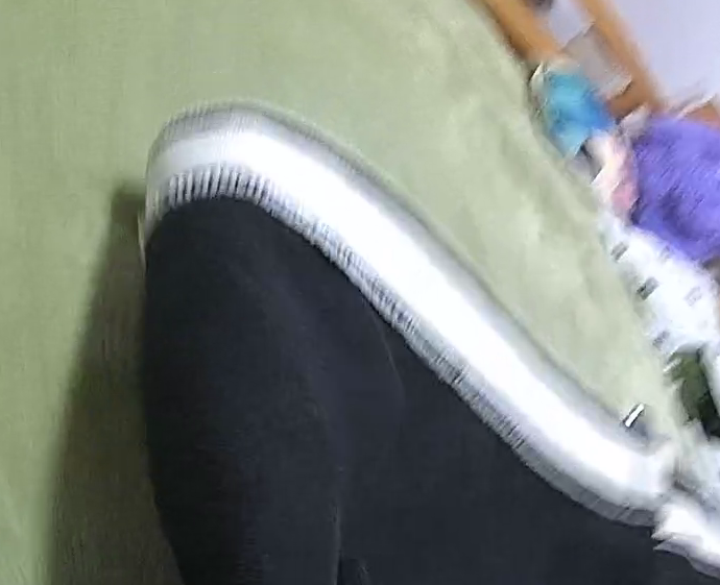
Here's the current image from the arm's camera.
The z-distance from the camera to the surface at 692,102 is 1.563 m.
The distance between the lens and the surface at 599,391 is 0.540 m.
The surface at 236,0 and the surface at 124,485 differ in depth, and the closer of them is the surface at 124,485.
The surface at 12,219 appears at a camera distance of 0.150 m.
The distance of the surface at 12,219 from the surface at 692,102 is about 1.816 m.
